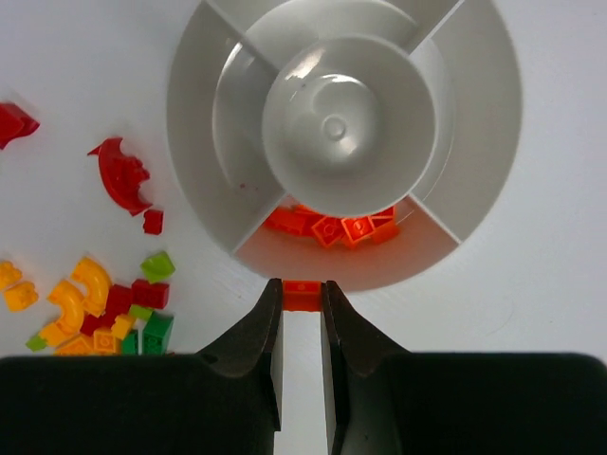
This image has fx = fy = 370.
The central cup is placed, relative to the green brick at column 156, row 267, to the right in this shot.
direction to move the orange curved lego at column 89, row 274 to reach the central cup, left or right: right
The way the orange curved lego at column 89, row 274 must go, vertically in the frame, to land at the central cup is up.
The vertical direction in the picture that takes the central cup to the green brick at column 156, row 267 is down.
